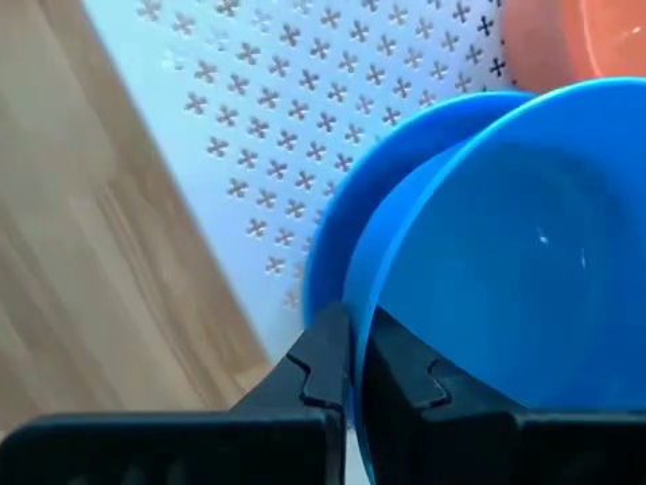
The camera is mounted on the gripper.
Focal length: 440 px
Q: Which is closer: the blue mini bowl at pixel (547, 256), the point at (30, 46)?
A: the blue mini bowl at pixel (547, 256)
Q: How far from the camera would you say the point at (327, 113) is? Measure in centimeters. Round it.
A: 17 cm
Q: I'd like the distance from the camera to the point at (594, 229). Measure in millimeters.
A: 141 mm
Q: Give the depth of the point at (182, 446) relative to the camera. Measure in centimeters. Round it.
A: 3 cm
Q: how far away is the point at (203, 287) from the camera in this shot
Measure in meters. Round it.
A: 0.33 m
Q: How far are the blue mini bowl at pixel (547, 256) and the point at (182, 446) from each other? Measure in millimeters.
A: 137 mm
